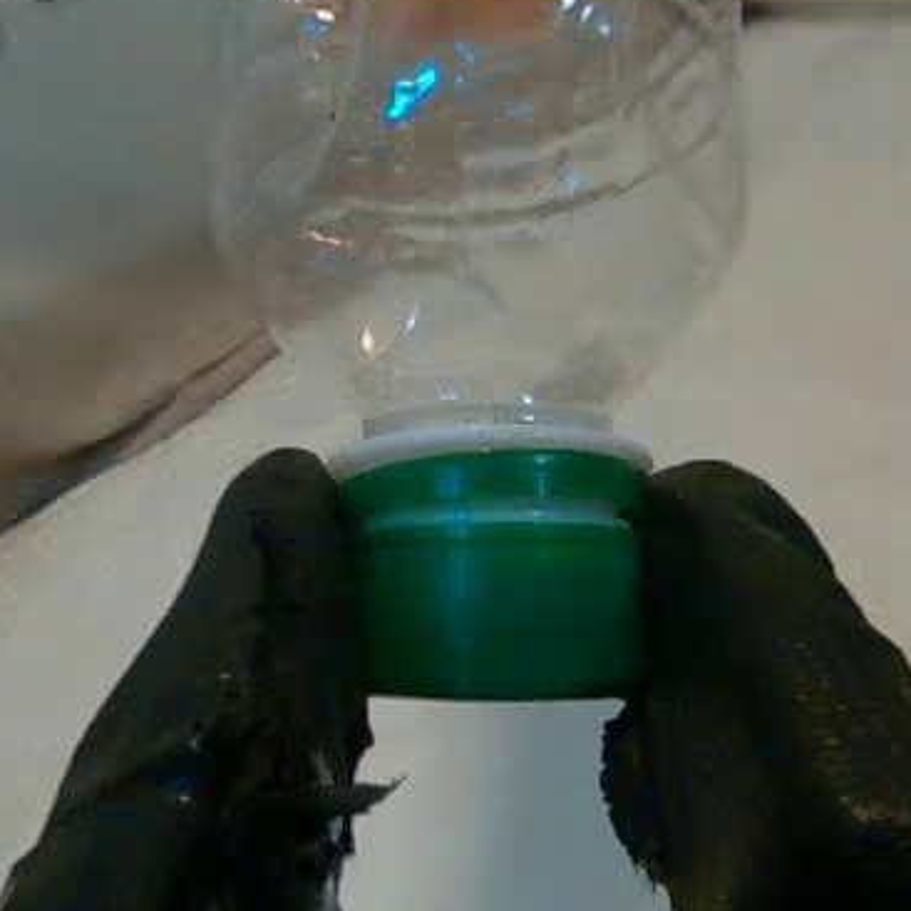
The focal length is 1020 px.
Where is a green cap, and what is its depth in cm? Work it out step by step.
Pixel: (500, 557)
Edge pixels: (358, 574), (639, 574)
Span in the image = 639 - 358 = 281 px
Actual span ≈ 2.4 cm
Depth = focal length * actual span / span in the image = 1020 * 2.4 / 281 = 8.7 cm
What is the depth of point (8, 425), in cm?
45.9
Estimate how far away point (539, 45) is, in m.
0.114
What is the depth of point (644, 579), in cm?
8.8
